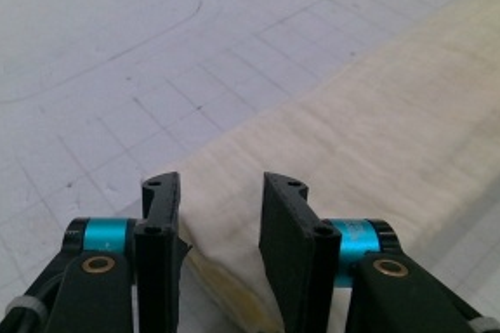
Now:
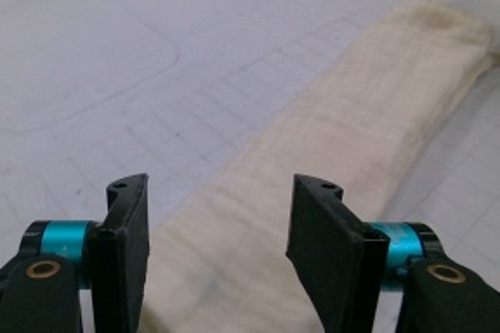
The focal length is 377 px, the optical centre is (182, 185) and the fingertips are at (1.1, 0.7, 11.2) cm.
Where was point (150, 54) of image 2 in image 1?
[164, 2]
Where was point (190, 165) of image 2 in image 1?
[214, 150]
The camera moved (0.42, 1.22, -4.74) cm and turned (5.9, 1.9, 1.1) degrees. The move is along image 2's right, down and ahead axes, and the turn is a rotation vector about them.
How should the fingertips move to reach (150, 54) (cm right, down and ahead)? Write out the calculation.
In image 1: (164, 2)
Lens distortion: small
Corrected for the turn = (164, 2) rotated by (-5.9, -1.9, -1.1) degrees = (149, 48)
Disparity in y = 48 − 54 = -6 px, too small to triangulate
Depth ≈ 27.8 cm
Right of the camera = (x − centre x) × depth ÷ focal length = (150 − 182) × 27.8 ÷ 377 = -2.4 cm
Down from the camera = (y − centre y) × depth ÷ focal length = (54 − 185) × 27.8 ÷ 377 = -9.7 cm
Offset = (right, down, depth) − fingertips = (-2.4, -9.7, 27.8) − (1.1, 0.7, 11.2) = (-3.5, -10.4, 16.6) cm
If I closed now, would that point be between the fingertips? no
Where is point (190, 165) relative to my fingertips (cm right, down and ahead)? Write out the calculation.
In image 1: (214, 150)
Lens distortion: small
Corrected for the turn = (214, 150) rotated by (-5.9, -1.9, -1.1) degrees = (201, 188)
Disparity in y = 188 − 165 = 23 px
Pixels from centre = 188 − 185 = 3 px
Depth = (focal length × move down − pixels from centre × move ahead) ÷ disparity = (377 × 1.22 − 3 × (-4.74)) ÷ 23 = (459.94 − (-14.22)) ÷ 23 = 474.16 ÷ 23 = 20.6 cm
Right of the camera = (x − centre x) × depth ÷ focal length = (190 − 182) × 20.6 ÷ 377 = 0.4 cm
Down from the camera = (y − centre y) × depth ÷ focal length = (165 − 185) × 20.6 ÷ 377 = -1.1 cm
Offset = (right, down, depth) − fingertips = (0.4, -1.1, 20.6) − (1.1, 0.7, 11.2) = (-0.7, -1.8, 9.4) cm
If I closed now, would that point be between the fingertips? no
